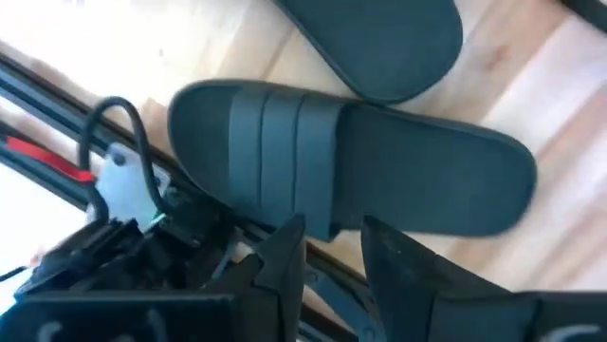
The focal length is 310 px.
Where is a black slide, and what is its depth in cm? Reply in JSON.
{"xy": [291, 151], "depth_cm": 17.5}
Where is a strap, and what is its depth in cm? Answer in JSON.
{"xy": [283, 120], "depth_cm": 17.1}
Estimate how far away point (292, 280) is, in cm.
7.2
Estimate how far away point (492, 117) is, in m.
0.20
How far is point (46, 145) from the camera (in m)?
0.25
